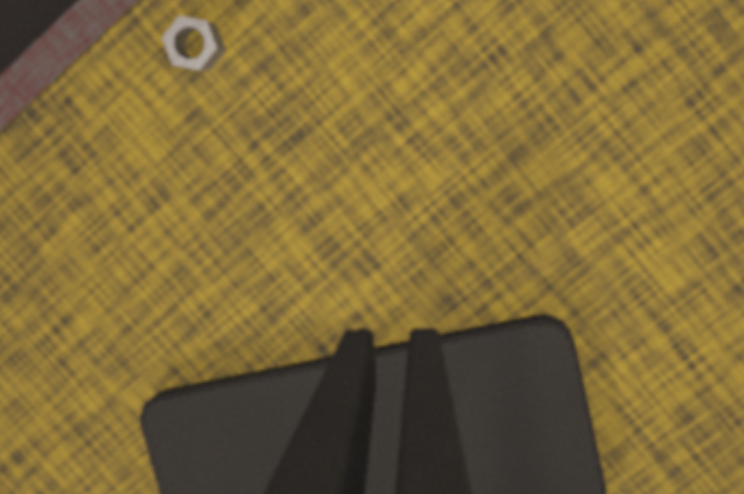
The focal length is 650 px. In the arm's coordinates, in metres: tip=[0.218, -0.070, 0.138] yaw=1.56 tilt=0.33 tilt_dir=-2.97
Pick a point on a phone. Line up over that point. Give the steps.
Phone: at (500, 420)
Where the gripper would land: (435, 240)
Gap right in the image ≈ 0.022 m
Gap up in the image ≈ -0.061 m
Image right, in the arm's axes = (cos(yaw), sin(yaw)) = (cos(1.56), sin(1.56)) = (0.011, 1.000)
Image up, in the arm's axes = (-sin(yaw), cos(yaw)) = (-1.000, 0.011)
Move = gap right · image right + gap up · image up = 0.022 · (0.011, 1.000) + (-0.061) · (-1.000, 0.011) = (0.061, 0.021) m
New position = tip + move = (0.218, -0.070) + (0.061, 0.021) = (0.279, -0.049) m
Distance to move = √(0.061² + 0.021²) = 0.065 m
Lined up to begin with (within 0.02 m)? 0.065 ≥ 0.02, so no
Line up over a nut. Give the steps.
Nut: at (180, 36)
Where the gripper would land: (435, 240)
Gap right in the image ≈ -0.084 m
Gap up in the image ≈ 0.070 m
Image right, in the arm's axes = (cos(yaw), sin(yaw)) = (cos(1.56), sin(1.56)) = (0.011, 1.000)
Image up, in the arm's axes = (-sin(yaw), cos(yaw)) = (-1.000, 0.011)
Move = gap right · image right + gap up · image up = -0.084 · (0.011, 1.000) + 0.070 · (-1.000, 0.011) = (-0.071, -0.083) m
New position = tip + move = (0.218, -0.070) + (-0.071, -0.083) = (0.147, -0.153) m
Distance to move = √((-0.071)² + (-0.083)²) = 0.109 m
Lined up to begin with (within 0.02 m)? 0.109 ≥ 0.02, so no
